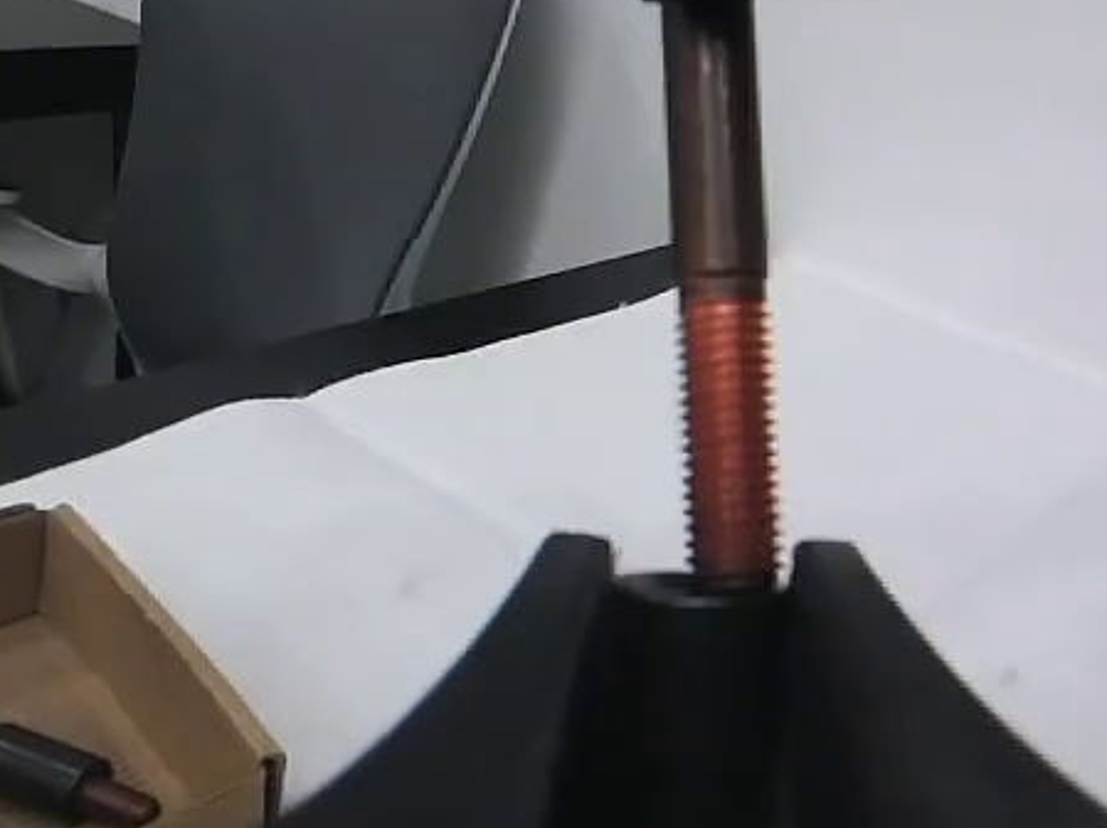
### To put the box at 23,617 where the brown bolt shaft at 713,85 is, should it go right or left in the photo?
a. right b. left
a.

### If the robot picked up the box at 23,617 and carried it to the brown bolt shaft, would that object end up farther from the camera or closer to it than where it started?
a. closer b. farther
a.

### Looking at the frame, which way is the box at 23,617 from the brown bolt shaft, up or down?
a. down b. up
a.

